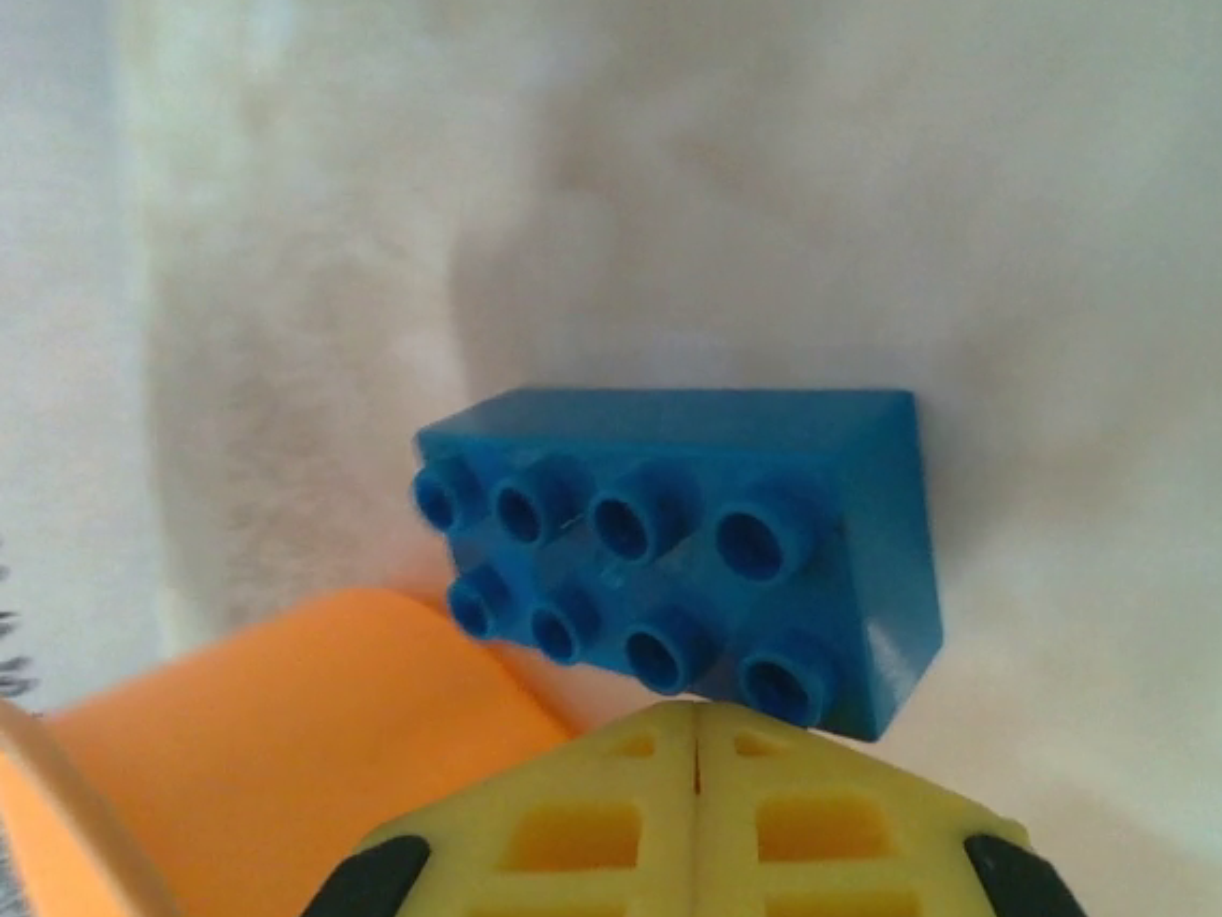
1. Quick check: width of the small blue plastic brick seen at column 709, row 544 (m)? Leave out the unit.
0.035
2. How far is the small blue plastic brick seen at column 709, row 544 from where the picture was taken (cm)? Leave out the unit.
8.8
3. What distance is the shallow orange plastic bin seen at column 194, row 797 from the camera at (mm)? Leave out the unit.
107
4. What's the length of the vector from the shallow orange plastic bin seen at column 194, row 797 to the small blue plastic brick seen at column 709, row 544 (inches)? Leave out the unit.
3.0
